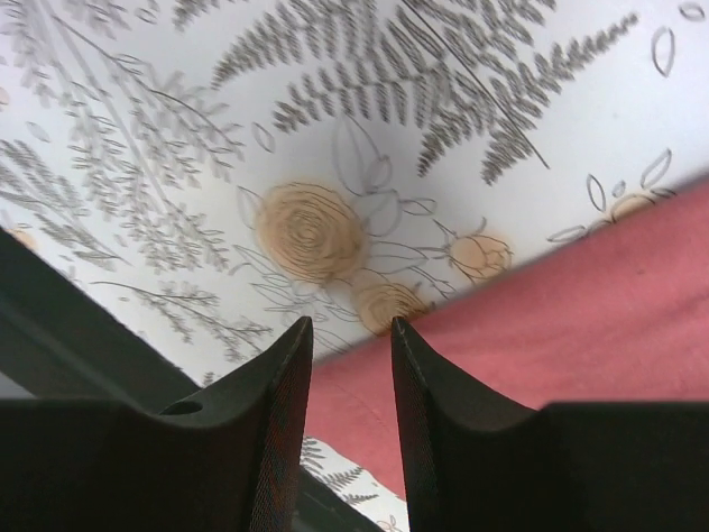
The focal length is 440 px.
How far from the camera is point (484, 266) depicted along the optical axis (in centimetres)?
14.2

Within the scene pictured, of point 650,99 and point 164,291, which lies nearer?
point 650,99

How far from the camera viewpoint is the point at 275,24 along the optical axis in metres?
0.12

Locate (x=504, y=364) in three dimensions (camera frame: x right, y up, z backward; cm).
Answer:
(5.5, -3.6, -16.1)

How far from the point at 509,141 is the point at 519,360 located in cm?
8.1

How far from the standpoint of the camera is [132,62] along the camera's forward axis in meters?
0.14

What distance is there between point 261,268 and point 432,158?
77mm

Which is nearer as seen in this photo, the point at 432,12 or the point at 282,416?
the point at 282,416

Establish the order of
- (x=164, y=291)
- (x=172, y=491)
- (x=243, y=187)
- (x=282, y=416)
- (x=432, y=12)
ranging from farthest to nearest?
(x=164, y=291)
(x=243, y=187)
(x=432, y=12)
(x=282, y=416)
(x=172, y=491)

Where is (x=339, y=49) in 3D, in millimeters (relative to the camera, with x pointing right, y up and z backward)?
(-4, 58, -117)

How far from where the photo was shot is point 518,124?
0.379ft

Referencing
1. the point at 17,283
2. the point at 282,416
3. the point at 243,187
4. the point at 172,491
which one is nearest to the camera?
the point at 172,491

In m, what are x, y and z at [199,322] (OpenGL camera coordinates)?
(-0.069, -0.025, -0.194)

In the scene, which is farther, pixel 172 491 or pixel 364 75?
pixel 364 75

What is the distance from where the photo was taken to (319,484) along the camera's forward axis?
0.24 metres

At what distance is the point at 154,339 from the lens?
8.26 inches

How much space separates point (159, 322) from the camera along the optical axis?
7.94 inches

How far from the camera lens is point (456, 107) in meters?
0.12

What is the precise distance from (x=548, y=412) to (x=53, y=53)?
17.3 cm

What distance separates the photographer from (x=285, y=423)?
90mm

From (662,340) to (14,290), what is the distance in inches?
11.06

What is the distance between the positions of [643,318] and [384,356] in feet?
0.29

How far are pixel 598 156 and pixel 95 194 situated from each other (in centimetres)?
17.2
